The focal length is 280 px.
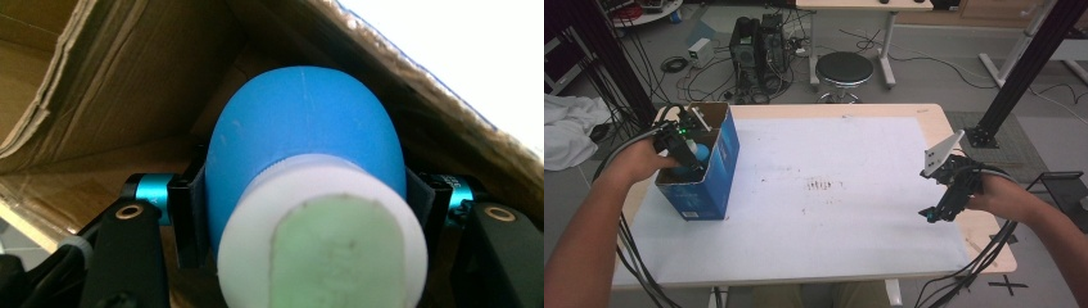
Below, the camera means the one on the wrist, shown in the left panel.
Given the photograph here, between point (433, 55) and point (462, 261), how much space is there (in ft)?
0.636

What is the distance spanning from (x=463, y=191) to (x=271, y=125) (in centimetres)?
6.4

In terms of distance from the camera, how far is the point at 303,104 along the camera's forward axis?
83mm

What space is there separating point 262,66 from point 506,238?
0.643 ft

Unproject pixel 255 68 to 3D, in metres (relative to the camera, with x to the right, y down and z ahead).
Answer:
(-0.013, -0.070, 0.227)

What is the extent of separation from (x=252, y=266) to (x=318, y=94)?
53 mm

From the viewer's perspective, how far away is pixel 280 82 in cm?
8.9

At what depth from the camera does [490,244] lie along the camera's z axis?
62 mm

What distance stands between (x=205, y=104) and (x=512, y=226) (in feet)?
0.684

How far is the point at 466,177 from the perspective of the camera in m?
0.092

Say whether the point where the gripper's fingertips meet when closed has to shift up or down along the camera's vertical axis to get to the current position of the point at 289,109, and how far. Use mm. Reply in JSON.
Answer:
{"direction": "up", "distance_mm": 21}

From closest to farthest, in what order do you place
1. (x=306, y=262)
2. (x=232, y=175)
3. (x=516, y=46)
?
1. (x=306, y=262)
2. (x=232, y=175)
3. (x=516, y=46)

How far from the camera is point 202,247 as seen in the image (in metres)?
0.088

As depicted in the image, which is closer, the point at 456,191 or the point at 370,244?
the point at 370,244

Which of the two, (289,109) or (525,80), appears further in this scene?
(525,80)

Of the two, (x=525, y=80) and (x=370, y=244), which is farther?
(x=525, y=80)

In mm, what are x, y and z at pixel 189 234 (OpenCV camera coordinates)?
(-25, 24, 84)

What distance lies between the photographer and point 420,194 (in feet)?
0.284

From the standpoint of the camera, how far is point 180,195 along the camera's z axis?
0.264 feet

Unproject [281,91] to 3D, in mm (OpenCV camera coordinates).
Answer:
(3, -19, 86)

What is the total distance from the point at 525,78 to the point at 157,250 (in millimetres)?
280

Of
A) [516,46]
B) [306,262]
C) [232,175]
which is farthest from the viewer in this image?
[516,46]

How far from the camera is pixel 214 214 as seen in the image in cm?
8.6

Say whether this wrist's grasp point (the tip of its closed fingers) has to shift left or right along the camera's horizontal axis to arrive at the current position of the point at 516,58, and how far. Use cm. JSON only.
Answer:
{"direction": "right", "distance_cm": 17.8}

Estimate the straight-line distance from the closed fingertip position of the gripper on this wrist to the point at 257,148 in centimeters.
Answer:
3.8

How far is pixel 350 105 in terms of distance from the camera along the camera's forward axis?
86mm

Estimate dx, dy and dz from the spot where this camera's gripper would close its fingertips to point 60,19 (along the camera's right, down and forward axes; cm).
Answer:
(-14.6, -9.4, 6.5)
